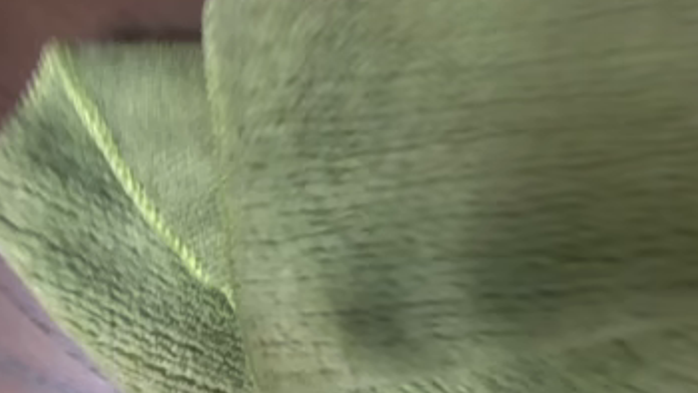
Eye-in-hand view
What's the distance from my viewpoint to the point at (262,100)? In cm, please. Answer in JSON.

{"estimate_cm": 15.2}

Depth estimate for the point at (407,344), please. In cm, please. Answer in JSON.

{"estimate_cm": 14.8}

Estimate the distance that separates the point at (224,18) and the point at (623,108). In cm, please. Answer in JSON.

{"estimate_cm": 9.1}

